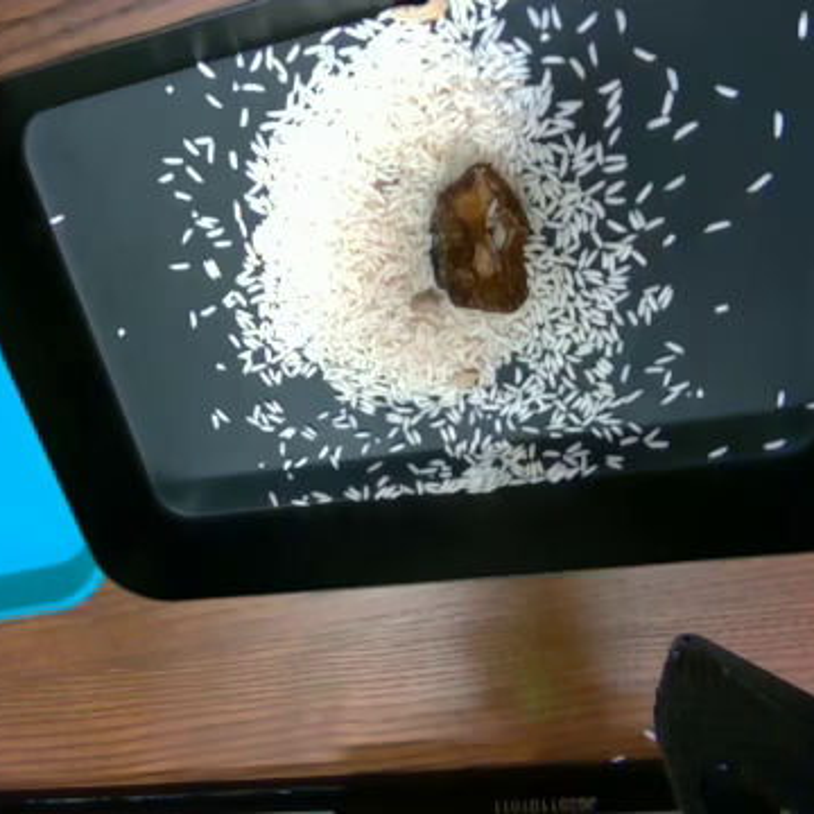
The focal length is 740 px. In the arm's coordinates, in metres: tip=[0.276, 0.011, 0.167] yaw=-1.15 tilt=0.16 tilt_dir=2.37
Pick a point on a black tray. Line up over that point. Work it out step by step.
Black tray: pixel (810, 498)
Spot straight below the gripper: (385, 271)
Gap right in the picture ≈ 0.146 m
Gap up in the picture ≈ -0.064 m
Picture right, in the arm's axes = (cos(yaw), sin(yaw)) = (cos(-1.15), sin(-1.15)) = (0.408, -0.913)
Picture up, in the arm's axes = (-sin(yaw), cos(yaw)) = (0.913, 0.408)
Move = gap right × picture right + gap up × picture up = 0.146 × (0.408, -0.913) + (-0.064) × (0.913, 0.408) = (0.001, -0.159) m
Goal = tip + move = (0.276, 0.011) + (0.001, -0.159) = (0.277, -0.148) m
Length of the move = √(0.001² + (-0.159)²) = 0.159 m
Lined up before the move (within 0.02 m)? 0.159 ≥ 0.02, so no
